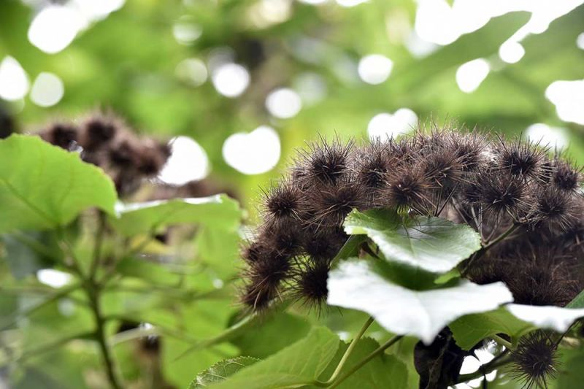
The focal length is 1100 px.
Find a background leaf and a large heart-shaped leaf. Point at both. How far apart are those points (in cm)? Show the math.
Background leaf: pixel (415, 239), depth ≈ 59.0 cm
Large heart-shaped leaf: pixel (409, 302), depth ≈ 53.1 cm
Offset across the image ≈ 3.0 cm
Depth offset = 59.0 - 53.1 = 5.9 cm
Straight-line distance = √(offset across the image² + depth offset²) = √(3.0² + 5.9²) = 6.6 cm
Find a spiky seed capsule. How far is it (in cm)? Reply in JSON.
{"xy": [326, 163], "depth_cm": 63.4}
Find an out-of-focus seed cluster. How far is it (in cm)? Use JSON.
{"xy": [110, 149], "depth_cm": 92.1}
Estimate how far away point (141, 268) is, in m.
0.925
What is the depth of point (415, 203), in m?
0.612
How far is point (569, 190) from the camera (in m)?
0.641
